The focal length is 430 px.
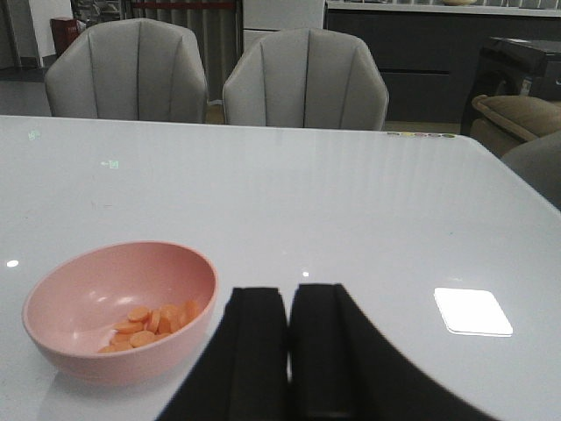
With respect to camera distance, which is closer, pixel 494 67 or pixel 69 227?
pixel 69 227

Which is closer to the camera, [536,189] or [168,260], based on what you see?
[168,260]

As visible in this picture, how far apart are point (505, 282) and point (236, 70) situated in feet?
3.212

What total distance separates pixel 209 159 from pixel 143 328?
1.362 feet

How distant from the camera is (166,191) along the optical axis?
61.1 centimetres

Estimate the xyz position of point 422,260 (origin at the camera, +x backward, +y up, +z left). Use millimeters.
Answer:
(-475, -65, -158)

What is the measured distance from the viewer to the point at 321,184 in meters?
0.649

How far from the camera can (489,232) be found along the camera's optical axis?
0.535 meters

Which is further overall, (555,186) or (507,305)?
(555,186)

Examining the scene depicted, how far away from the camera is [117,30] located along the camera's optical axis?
1.325 meters

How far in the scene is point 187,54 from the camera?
1.281 metres

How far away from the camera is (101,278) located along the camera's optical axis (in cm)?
36.6

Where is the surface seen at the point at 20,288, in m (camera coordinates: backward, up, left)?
(-0.410, -0.083, 0.242)

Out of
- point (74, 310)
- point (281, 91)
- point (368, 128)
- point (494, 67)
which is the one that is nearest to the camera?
point (74, 310)

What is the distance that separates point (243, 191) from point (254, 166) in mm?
102

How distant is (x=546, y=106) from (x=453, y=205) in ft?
3.219

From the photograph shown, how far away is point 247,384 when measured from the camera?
0.083 meters

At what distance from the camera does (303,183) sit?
2.135ft

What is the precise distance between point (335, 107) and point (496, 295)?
0.929 m

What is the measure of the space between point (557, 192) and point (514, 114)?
82.4cm

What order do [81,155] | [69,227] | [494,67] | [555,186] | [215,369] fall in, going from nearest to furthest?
[215,369], [69,227], [555,186], [81,155], [494,67]

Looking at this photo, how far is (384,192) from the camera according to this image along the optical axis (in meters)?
0.631

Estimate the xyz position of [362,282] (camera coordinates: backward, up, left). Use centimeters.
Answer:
(-43.4, -8.3, -8.5)
